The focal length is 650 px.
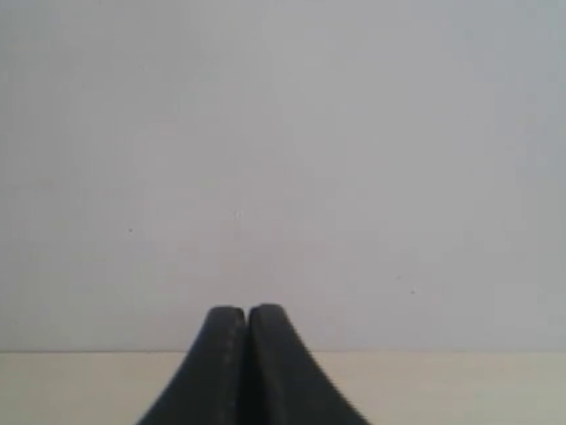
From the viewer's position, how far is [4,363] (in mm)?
775

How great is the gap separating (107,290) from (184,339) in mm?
108

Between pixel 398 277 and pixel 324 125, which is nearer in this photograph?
pixel 324 125

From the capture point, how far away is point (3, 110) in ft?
2.092

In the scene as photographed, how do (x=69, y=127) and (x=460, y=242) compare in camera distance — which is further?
(x=460, y=242)

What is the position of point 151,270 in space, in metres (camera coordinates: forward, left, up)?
(0.727, 0.147, -0.065)

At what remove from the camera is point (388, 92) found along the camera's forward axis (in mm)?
615

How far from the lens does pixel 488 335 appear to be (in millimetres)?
748

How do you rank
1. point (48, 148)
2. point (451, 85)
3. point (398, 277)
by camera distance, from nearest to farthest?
point (451, 85)
point (48, 148)
point (398, 277)

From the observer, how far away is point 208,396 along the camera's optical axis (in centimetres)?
8.5

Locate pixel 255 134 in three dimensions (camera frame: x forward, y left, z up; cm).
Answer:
(64.0, 2.7, 7.7)

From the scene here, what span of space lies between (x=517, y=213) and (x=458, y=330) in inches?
6.06

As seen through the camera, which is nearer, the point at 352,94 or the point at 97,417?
the point at 352,94

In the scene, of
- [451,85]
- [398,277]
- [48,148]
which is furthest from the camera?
[398,277]

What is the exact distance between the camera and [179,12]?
0.583m

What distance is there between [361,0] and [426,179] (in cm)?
19.0

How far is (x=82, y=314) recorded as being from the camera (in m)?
0.762

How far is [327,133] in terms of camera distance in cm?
63.7

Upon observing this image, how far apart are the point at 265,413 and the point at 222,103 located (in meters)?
0.557

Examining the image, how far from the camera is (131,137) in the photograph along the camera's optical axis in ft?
2.123

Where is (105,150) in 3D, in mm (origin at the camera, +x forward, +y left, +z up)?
(656, 182, 64)

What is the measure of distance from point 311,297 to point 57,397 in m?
0.301

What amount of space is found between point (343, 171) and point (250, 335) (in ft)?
1.841
